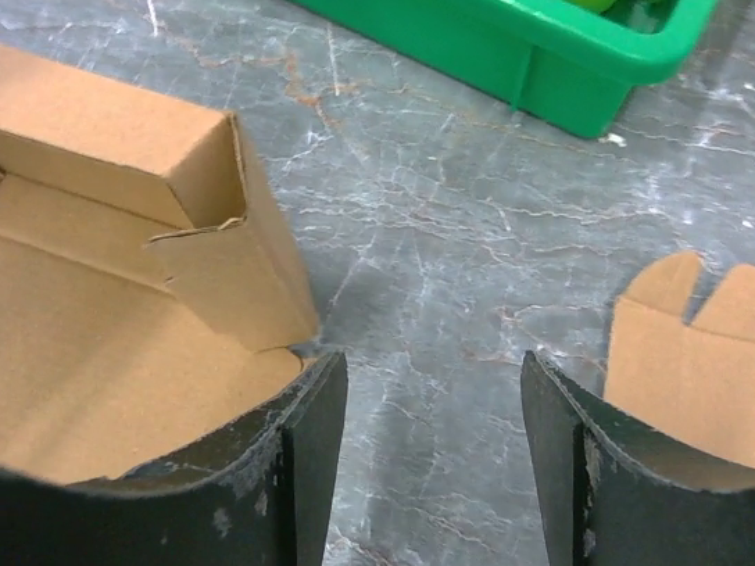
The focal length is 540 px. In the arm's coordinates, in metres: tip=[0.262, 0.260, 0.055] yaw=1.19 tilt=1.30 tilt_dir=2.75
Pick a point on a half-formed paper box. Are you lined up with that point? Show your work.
Half-formed paper box: at (154, 289)
Going straight down, the gripper lands at: (427, 403)
Offset right in the image ≈ -0.100 m
Offset up in the image ≈ 0.041 m
Image right, in the arm's axes = (cos(yaw), sin(yaw)) = (cos(1.19), sin(1.19)) = (0.372, 0.928)
Image up, in the arm's axes = (-sin(yaw), cos(yaw)) = (-0.928, 0.372)
Move = offset right · image right + offset up · image up = -0.100 · (0.372, 0.928) + 0.041 · (-0.928, 0.372) = (-0.075, -0.078) m
Goal = tip + move = (0.262, 0.260) + (-0.075, -0.078) = (0.187, 0.182) m
Length of the move = √((-0.075)² + (-0.078)²) = 0.108 m
Lined up (within 0.02 m)? 0.108 ≥ 0.02, so no
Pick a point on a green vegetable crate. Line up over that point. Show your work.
Green vegetable crate: at (564, 63)
Going straight down, the gripper lands at: (427, 403)
Offset right in the image ≈ 0.048 m
Offset up in the image ≈ 0.113 m
Image right, in the arm's axes = (cos(yaw), sin(yaw)) = (cos(1.19), sin(1.19)) = (0.372, 0.928)
Image up, in the arm's axes = (-sin(yaw), cos(yaw)) = (-0.928, 0.372)
Move = offset right · image right + offset up · image up = 0.048 · (0.372, 0.928) + 0.113 · (-0.928, 0.372) = (-0.087, 0.087) m
Goal = tip + move = (0.262, 0.260) + (-0.087, 0.087) = (0.175, 0.347) m
Length of the move = √((-0.087)² + 0.087²) = 0.123 m
Lined up before the move (within 0.02 m)? 0.123 ≥ 0.02, so no
